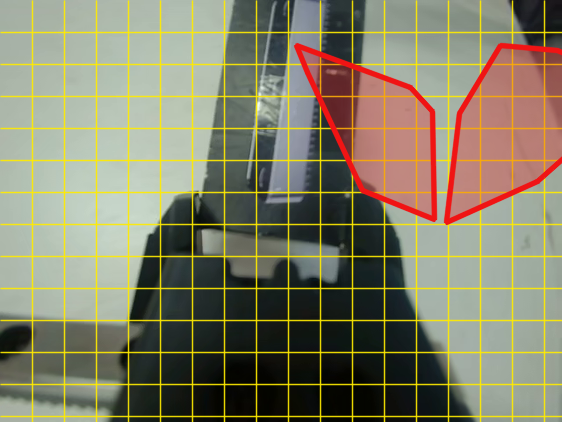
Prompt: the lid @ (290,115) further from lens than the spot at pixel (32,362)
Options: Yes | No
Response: Yes

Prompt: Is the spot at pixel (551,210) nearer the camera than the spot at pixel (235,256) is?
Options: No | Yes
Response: No

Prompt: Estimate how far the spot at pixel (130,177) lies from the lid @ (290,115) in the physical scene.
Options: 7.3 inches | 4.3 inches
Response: 4.3 inches

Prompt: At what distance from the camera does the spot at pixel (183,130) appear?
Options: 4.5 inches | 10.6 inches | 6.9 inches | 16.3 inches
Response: 6.9 inches

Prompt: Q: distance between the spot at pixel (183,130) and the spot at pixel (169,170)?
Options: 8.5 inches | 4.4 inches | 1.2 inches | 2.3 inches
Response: 1.2 inches

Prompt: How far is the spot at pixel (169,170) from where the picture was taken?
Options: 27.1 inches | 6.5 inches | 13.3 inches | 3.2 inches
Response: 6.5 inches

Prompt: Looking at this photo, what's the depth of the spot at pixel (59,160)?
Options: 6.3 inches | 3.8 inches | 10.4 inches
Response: 6.3 inches

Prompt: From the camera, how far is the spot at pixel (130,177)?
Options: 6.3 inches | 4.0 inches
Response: 6.3 inches

